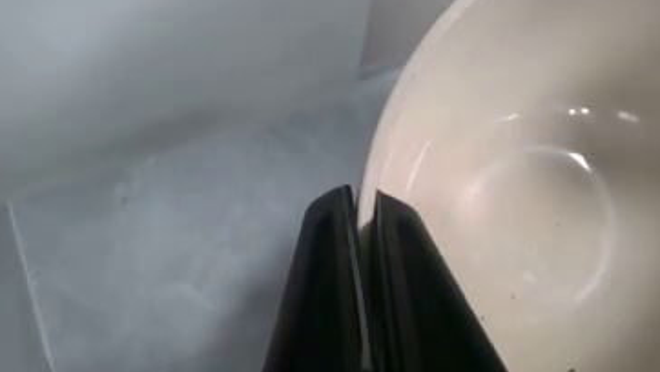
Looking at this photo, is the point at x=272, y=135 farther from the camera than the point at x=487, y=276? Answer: Yep.
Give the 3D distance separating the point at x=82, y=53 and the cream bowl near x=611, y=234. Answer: 0.319 meters.
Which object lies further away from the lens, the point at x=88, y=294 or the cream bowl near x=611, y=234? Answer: The point at x=88, y=294.
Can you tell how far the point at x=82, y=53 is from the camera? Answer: 0.370 meters.
